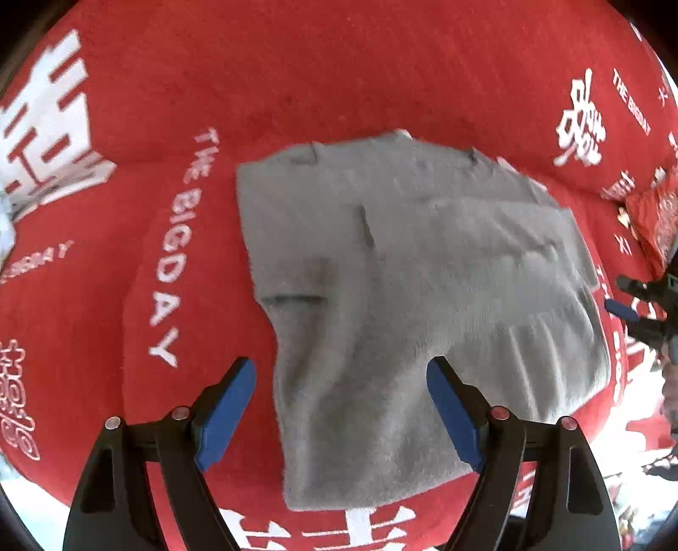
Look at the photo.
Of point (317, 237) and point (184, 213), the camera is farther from point (184, 213).
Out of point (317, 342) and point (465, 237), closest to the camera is point (317, 342).
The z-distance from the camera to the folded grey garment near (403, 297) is 19.9 cm.
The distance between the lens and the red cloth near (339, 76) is 21.3 cm.
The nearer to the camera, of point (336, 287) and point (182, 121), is point (336, 287).
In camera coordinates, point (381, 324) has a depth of 19.0 cm.
